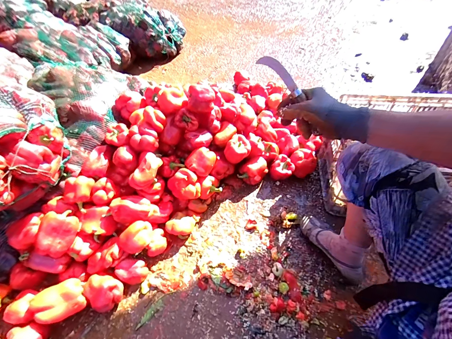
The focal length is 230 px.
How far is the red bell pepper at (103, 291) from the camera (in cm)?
70.0
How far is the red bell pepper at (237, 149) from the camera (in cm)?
87.6
